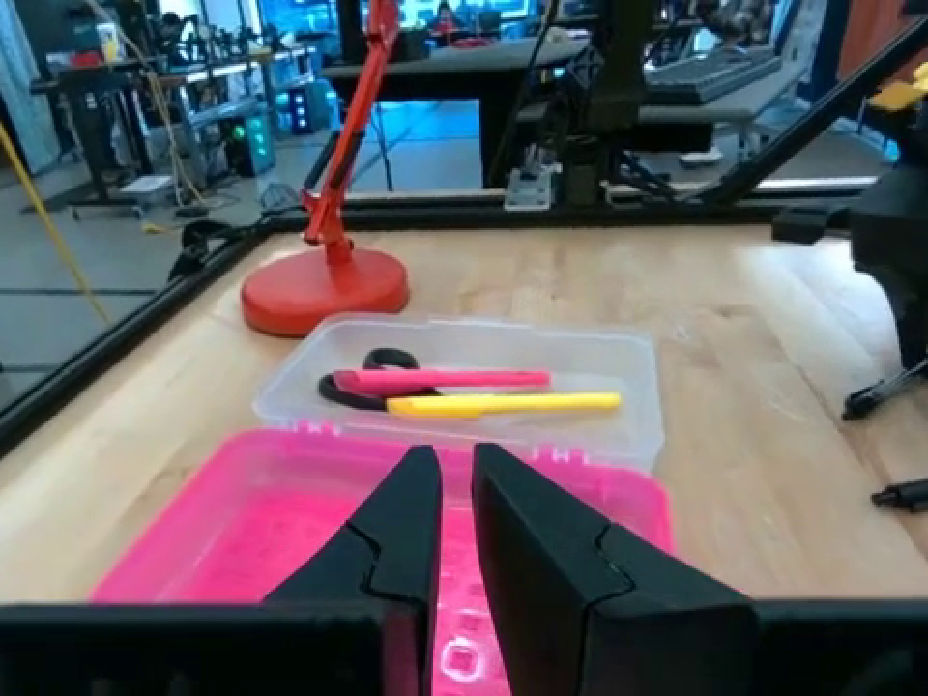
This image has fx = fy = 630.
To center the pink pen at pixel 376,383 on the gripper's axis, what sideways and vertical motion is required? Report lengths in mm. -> 21 mm left; 100 mm down
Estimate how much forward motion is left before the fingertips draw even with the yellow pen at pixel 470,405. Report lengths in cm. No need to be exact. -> 25 cm
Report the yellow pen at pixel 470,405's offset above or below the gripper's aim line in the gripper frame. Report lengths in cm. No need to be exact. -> 10 cm down
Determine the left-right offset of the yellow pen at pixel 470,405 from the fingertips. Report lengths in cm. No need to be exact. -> 4 cm right
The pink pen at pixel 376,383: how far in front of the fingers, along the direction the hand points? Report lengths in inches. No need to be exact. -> 11 in
